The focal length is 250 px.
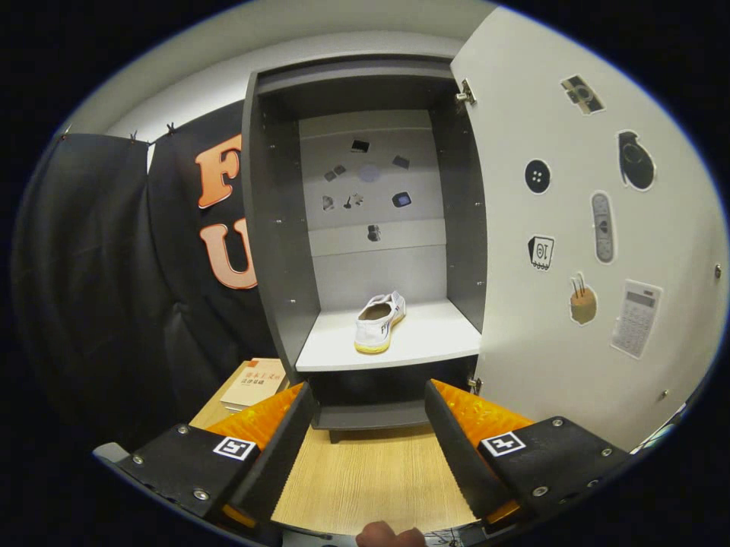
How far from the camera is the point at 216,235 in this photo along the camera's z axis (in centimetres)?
73.9

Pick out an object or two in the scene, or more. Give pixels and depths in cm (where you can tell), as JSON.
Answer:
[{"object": "white shoe", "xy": [379, 321], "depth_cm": 40.5}, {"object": "shoe cabinet", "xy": [272, 251], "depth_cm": 35.7}, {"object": "wooden table", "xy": [371, 479]}, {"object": "book", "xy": [255, 382], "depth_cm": 58.8}]

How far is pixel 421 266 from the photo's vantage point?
59.7cm

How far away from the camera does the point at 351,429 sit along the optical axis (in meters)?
0.418

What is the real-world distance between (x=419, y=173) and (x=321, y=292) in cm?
41.2

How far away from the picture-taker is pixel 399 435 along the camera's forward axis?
47.7cm

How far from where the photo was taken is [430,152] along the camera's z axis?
1.733 feet

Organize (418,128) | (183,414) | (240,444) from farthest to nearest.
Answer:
(183,414), (418,128), (240,444)

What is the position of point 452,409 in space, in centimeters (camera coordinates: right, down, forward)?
(4.4, 7.9, 10.3)

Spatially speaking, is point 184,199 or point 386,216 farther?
point 184,199

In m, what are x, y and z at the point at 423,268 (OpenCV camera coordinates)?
(0.144, -0.015, 0.599)

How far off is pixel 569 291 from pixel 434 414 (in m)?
0.177

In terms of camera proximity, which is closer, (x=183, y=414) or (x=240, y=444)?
(x=240, y=444)

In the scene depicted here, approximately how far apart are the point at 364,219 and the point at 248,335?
0.661m

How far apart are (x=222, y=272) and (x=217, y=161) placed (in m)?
0.455

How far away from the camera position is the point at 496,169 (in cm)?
26.1

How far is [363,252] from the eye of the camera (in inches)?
23.16

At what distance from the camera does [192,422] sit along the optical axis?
1.626 feet
